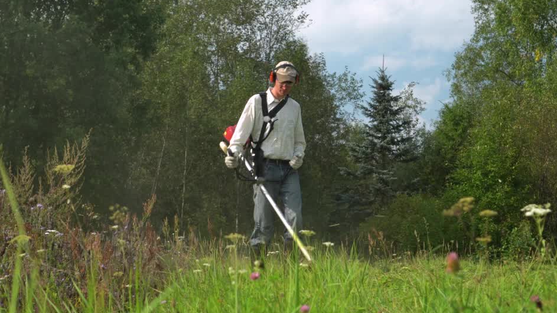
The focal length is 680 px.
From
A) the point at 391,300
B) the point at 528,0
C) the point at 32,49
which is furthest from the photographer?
the point at 528,0

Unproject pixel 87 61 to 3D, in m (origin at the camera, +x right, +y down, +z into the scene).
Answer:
(-6.57, -3.27, 23.51)

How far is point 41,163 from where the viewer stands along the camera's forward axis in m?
22.8

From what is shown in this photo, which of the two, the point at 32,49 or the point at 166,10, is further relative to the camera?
the point at 166,10

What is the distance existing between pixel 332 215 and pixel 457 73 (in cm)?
1285

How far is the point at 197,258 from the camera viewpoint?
577 centimetres

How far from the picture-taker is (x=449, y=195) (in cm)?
2913

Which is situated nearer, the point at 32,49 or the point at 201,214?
the point at 32,49

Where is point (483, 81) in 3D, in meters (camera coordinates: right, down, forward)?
(12.31, -4.49, 40.59)

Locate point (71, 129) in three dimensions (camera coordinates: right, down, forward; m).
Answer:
(-6.80, -0.88, 22.49)

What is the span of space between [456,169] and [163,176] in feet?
47.2

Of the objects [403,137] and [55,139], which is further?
[403,137]

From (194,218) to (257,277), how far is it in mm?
31377

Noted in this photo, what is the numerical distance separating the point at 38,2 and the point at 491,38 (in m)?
24.3

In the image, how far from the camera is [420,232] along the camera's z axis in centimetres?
2402

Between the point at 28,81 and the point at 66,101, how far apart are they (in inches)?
53.9

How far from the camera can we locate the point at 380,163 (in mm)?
33618

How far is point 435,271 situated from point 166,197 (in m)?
30.1

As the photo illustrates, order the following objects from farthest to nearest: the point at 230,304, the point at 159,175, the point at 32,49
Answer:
the point at 159,175 → the point at 32,49 → the point at 230,304

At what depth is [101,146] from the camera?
2431 centimetres

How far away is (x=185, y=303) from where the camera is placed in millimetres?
3994

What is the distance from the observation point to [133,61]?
91.1 ft

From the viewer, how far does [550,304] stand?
2440mm
